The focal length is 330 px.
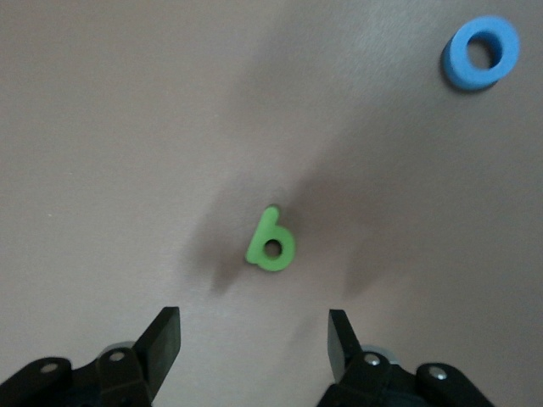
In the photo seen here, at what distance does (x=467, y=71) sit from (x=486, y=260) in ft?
0.33

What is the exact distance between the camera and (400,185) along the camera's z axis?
0.18 meters

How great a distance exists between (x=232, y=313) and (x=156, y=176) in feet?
0.29

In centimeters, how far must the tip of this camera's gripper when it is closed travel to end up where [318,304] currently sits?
4.2

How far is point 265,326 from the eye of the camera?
7.43 inches

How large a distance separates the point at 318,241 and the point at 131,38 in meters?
0.15

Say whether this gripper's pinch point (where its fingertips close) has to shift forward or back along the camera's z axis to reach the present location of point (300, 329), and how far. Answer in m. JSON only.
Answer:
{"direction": "forward", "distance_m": 0.023}

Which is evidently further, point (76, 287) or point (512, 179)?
point (76, 287)

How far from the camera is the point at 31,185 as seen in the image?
0.19 m

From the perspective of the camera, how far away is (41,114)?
18.7cm

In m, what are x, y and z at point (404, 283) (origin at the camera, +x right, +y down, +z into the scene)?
(0.072, 0.042, 0.181)

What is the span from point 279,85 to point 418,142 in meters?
0.08

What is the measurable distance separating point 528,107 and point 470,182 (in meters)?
0.05

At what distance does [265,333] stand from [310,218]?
2.82 inches

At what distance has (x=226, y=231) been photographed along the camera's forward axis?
0.18 meters

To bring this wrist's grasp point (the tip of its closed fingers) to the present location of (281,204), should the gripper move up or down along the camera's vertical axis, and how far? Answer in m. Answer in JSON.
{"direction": "up", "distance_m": 0.064}

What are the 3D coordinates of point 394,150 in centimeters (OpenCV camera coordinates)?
(6.4, -3.0, 17.5)

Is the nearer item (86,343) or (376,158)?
(376,158)

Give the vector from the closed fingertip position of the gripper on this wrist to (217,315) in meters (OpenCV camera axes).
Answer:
(-0.022, 0.000, 0.026)

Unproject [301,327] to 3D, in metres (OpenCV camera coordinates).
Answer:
(0.016, 0.069, 0.187)

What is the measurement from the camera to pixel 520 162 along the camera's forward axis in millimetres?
171

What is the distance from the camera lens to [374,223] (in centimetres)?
17.9

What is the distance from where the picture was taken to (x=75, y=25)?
181mm

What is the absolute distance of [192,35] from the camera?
0.582ft
